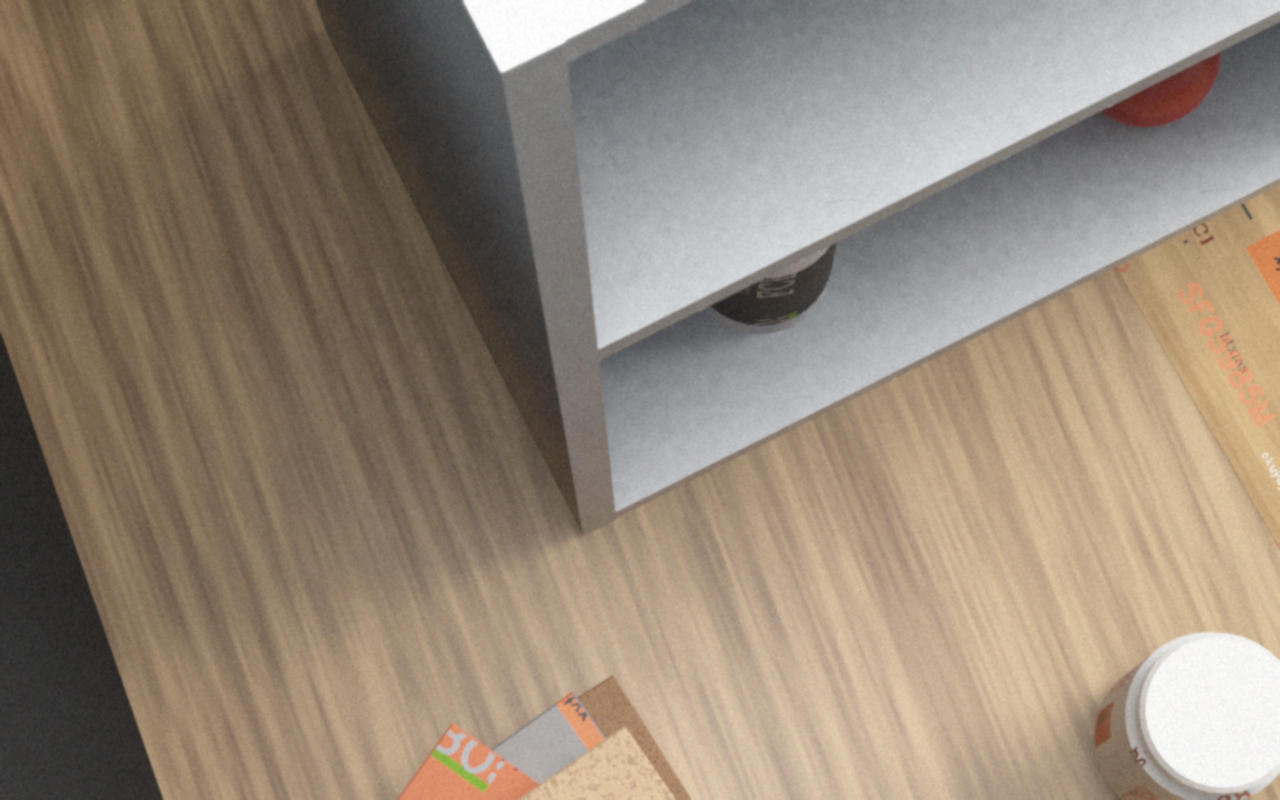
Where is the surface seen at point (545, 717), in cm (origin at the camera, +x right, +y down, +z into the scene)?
(-3.6, 12.0, 112.8)

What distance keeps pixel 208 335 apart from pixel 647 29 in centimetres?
36.2

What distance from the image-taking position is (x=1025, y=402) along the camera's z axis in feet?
4.050

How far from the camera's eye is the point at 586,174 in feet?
3.066

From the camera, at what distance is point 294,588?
122.2 centimetres

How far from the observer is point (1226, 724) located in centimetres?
109.4

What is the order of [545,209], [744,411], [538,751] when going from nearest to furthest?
[545,209] → [538,751] → [744,411]

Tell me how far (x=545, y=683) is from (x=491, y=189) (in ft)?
1.430

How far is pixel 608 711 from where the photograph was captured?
117.0 centimetres

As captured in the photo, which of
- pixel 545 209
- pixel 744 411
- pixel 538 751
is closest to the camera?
pixel 545 209

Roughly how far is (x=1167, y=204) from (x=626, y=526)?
0.852ft

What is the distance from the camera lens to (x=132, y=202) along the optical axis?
4.121 feet

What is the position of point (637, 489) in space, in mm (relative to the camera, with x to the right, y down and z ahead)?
(-1, 36, 1212)

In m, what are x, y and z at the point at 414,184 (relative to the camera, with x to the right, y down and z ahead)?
(-0.088, -0.084, 1.174)

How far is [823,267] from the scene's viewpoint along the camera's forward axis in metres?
1.162

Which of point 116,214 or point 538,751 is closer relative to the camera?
point 538,751

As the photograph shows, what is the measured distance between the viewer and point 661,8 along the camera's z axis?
2.122 ft

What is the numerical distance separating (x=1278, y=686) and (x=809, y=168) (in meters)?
0.301

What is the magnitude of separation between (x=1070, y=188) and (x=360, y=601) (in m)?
0.338

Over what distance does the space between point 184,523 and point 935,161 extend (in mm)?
424

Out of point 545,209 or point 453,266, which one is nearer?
point 545,209

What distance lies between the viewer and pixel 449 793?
104.7 centimetres
